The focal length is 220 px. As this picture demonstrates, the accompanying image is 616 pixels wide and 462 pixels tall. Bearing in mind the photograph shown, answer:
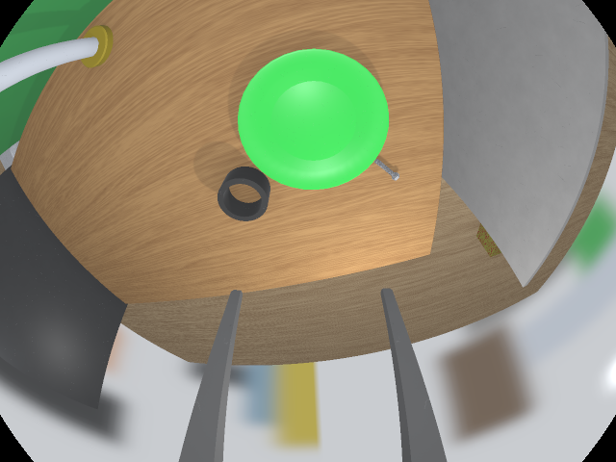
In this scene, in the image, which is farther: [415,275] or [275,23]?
[415,275]

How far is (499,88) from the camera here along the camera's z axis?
0.340 meters

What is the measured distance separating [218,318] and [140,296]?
1994 mm

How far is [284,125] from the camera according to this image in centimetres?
35.5

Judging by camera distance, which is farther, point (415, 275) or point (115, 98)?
point (415, 275)

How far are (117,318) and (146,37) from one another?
3.713ft

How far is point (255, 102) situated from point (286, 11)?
6.52 inches

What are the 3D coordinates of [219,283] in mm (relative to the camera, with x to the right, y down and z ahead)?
(-285, 170, 671)

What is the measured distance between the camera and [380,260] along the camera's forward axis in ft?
2.023

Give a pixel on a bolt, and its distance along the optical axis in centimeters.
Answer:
[387,169], 40.9 centimeters

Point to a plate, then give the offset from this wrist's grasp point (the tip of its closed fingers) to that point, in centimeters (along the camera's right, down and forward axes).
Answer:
[313, 119], offset (0.7, -22.7, 22.2)

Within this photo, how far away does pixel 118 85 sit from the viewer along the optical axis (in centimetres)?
25.3

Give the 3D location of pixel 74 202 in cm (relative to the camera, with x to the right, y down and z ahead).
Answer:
(-72.2, -8.8, 41.4)

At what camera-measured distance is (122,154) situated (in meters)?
0.354

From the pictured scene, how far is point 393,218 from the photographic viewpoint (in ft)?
1.681

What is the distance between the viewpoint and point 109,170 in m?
0.373

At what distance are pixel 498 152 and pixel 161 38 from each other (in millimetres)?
836

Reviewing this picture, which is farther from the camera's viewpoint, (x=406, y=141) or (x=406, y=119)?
(x=406, y=141)

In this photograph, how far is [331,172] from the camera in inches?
16.23
